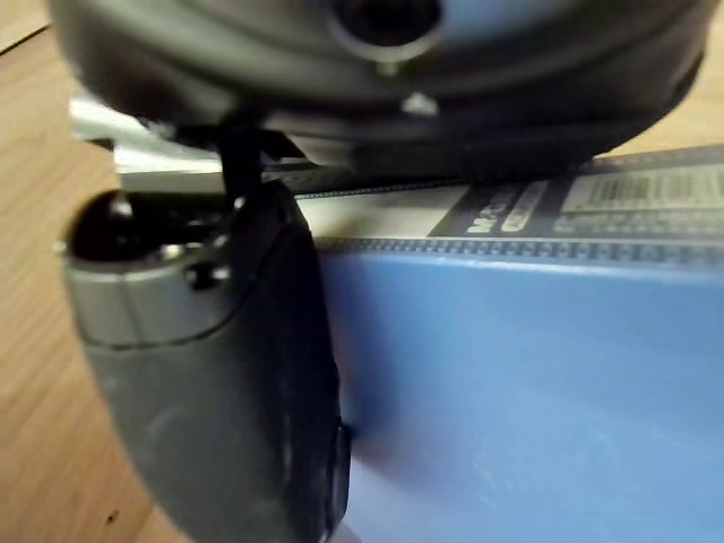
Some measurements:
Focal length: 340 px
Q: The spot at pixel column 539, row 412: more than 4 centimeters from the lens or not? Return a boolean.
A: True
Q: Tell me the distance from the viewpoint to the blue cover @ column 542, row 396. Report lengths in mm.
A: Approximately 63 millimeters.
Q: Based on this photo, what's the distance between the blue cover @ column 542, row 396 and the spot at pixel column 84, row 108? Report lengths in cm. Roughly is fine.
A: Approximately 9 centimeters.
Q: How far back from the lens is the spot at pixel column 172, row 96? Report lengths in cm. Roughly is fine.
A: Approximately 4 centimeters.
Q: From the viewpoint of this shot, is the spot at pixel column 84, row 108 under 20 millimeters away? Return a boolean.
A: False
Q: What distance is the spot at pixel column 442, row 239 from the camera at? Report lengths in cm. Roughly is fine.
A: Approximately 6 centimeters.
